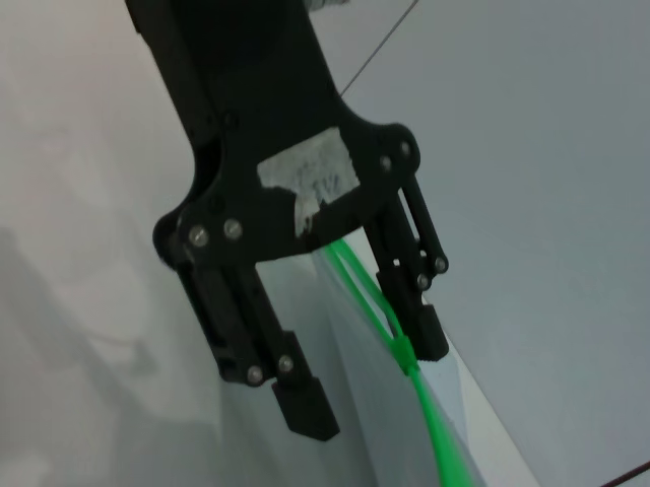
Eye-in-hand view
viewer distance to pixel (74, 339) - 288 mm.
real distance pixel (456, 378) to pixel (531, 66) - 251 mm.
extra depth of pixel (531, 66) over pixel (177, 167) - 70 mm.
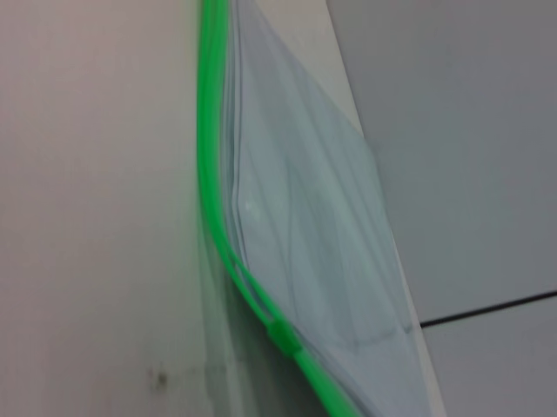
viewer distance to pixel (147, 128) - 195 mm.
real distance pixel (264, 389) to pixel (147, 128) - 109 mm.
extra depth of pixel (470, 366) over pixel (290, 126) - 94 mm.
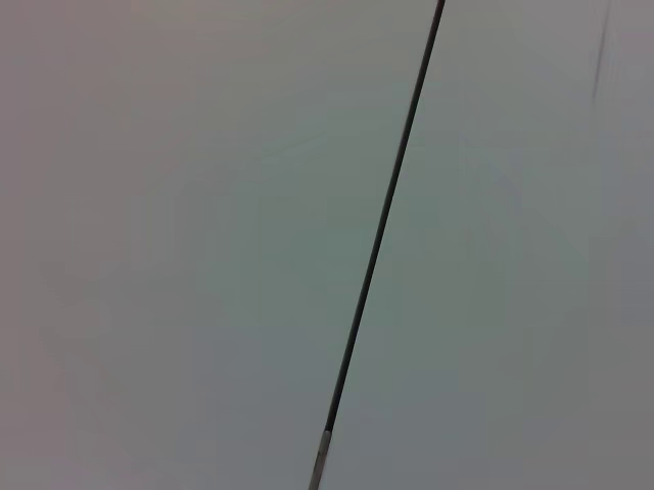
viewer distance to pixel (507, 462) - 324 mm.
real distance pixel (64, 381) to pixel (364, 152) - 225 mm.
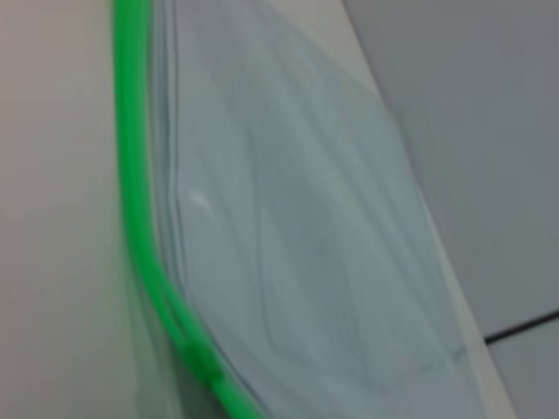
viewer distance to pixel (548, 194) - 443 mm.
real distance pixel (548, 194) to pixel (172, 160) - 258 mm.
